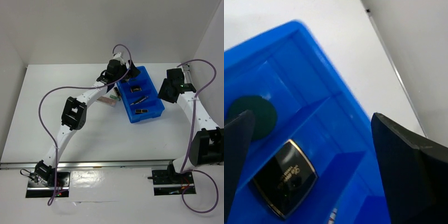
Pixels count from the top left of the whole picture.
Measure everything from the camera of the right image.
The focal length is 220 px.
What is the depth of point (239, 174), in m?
0.128
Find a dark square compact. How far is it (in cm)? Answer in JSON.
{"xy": [286, 178], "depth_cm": 22.9}
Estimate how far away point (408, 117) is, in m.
0.464
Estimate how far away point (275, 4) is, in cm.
32.6
